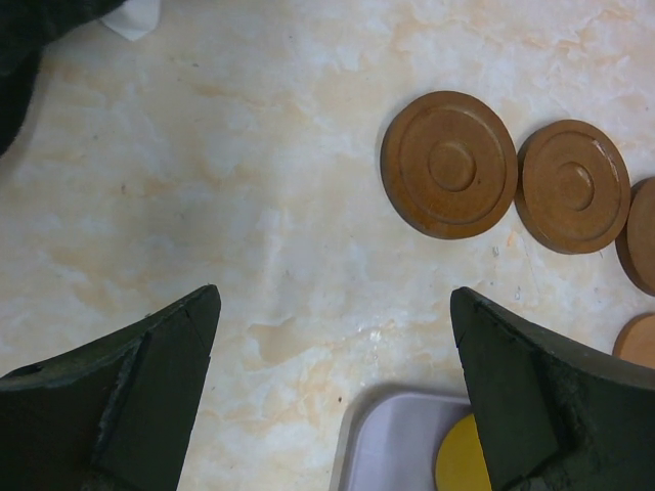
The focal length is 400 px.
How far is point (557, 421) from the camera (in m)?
0.078
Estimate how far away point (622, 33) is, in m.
0.355
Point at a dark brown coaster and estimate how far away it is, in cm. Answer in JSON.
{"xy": [448, 166], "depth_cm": 29.3}
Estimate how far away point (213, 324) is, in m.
0.144
